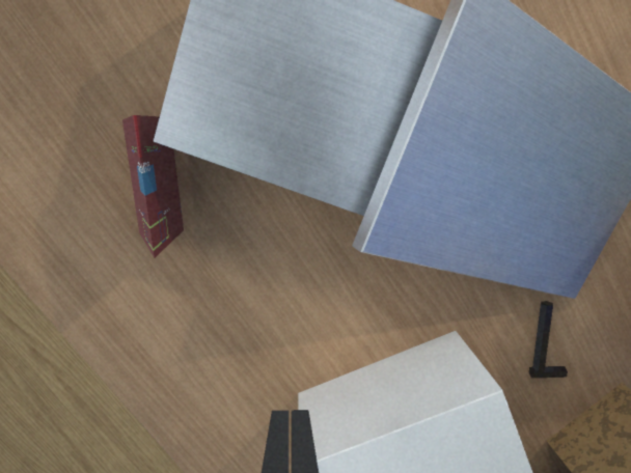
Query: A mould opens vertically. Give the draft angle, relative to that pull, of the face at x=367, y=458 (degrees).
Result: 90
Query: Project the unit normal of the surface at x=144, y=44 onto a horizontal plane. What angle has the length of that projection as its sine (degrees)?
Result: 0
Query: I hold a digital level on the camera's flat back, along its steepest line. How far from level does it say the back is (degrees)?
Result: 14
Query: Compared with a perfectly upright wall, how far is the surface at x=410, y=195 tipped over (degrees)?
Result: 64
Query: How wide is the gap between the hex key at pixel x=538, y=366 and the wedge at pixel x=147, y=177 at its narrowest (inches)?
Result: 7.1
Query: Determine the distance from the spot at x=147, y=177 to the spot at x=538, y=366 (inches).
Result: 8.2
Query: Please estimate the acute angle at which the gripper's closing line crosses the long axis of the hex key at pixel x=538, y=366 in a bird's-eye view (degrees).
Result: 88
